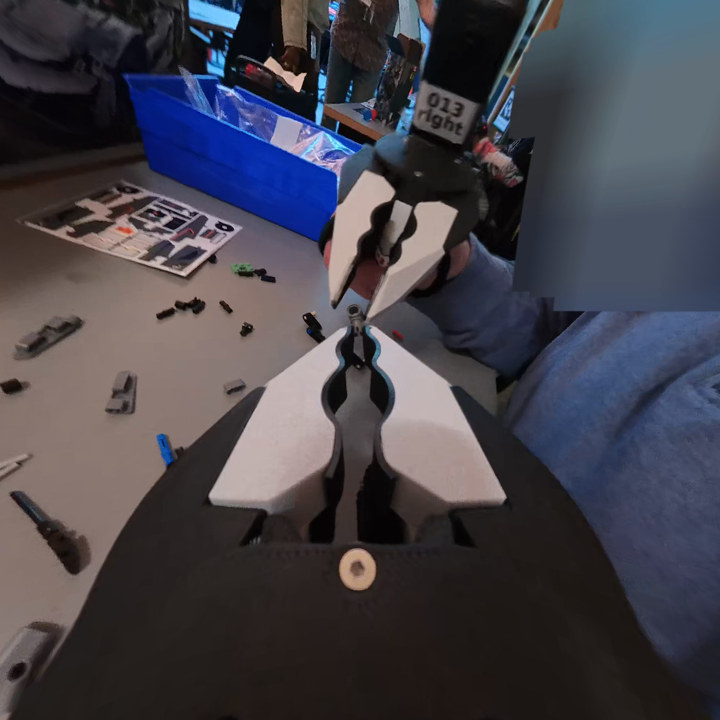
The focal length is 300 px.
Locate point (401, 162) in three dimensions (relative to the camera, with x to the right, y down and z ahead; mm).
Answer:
(27, -129, 199)

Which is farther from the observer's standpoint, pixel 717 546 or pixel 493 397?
pixel 493 397

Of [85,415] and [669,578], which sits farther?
[85,415]

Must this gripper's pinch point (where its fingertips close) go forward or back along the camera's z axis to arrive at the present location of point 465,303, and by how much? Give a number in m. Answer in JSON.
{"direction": "forward", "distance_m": 0.174}

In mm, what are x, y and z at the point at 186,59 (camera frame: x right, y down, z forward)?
(-289, -503, 505)

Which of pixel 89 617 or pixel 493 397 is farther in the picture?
pixel 493 397

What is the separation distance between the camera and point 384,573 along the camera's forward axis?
1.92 inches

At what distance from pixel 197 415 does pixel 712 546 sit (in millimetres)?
295

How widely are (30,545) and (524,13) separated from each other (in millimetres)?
362

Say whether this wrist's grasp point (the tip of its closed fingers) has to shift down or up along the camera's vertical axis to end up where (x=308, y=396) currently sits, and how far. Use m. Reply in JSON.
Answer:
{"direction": "down", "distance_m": 0.027}

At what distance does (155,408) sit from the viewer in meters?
0.221

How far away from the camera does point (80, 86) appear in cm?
37.6

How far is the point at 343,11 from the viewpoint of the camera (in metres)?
1.772

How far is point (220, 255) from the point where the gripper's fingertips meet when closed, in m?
0.293

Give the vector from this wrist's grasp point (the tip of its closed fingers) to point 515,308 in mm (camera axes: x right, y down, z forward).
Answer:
(174, -42, 186)

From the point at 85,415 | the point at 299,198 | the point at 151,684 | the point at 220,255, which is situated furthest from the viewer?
the point at 299,198

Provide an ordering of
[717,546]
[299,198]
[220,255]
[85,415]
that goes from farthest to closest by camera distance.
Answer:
[299,198], [220,255], [85,415], [717,546]

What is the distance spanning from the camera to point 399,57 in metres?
1.444

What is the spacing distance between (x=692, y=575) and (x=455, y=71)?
0.279 metres

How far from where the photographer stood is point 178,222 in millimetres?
378

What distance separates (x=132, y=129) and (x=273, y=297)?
15.70 inches

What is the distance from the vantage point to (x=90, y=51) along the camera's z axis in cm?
37.1

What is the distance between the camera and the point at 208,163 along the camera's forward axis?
0.414 metres

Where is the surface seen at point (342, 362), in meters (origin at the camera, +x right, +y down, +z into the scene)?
(-0.006, 0.001, 0.107)

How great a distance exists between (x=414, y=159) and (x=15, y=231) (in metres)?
0.369

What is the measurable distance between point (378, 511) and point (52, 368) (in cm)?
25.5

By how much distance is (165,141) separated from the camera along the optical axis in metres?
0.405
